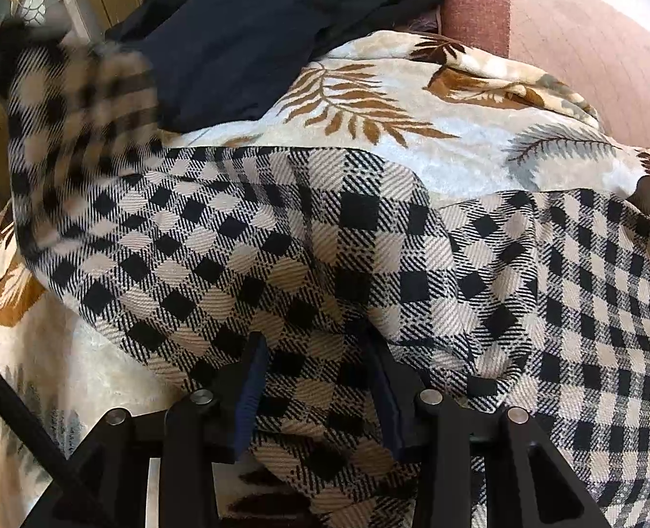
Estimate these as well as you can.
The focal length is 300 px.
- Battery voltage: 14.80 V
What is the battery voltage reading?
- The battery voltage is 14.80 V.
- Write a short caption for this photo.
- Checked cloth on leaf-print fabric
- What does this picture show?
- Two black robot grippers are at a crumpled black and beige checked cloth lying on a cream fabric with a leaf print, with a plain black cloth behind it.
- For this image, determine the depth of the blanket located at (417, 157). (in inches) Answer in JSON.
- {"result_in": 7.3}
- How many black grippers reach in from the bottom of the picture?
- Two
